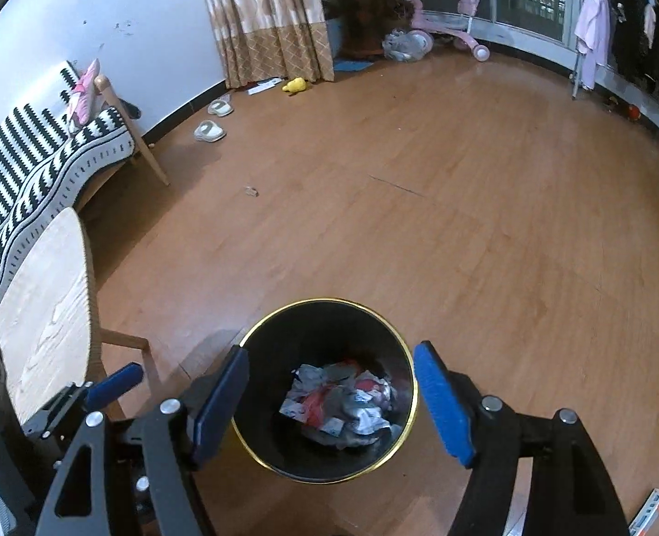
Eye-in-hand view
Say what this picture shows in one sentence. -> A gripper with blue-padded jaws is positioned around a black, gold-rimmed bin of rubbish on the floor of a lived-in room.
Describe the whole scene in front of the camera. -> A black bin with a gold rim, holding crumpled wrappers and other rubbish, stands on a wood-look floor between two dark gripper jaws with blue pads. To the left are a pale wooden table or stool and a chair covered in black and white patterned fabric, with a pair of light slippers on the floor nearby. In the background are a patterned curtain, a pink wheeled item and some hanging clothes by a glass door or window.
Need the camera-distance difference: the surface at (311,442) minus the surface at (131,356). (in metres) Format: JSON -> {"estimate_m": -0.229}
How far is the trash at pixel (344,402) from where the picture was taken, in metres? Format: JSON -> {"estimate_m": 0.443}
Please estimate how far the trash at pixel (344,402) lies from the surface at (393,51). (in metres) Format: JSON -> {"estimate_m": 2.116}
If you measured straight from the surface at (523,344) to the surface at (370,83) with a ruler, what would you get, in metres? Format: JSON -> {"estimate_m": 1.498}
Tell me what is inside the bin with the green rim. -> The rim is gold, not green; it holds crumpled rubbish.
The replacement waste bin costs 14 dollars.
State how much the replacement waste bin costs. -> The replacement waste bin costs 14 dollars.
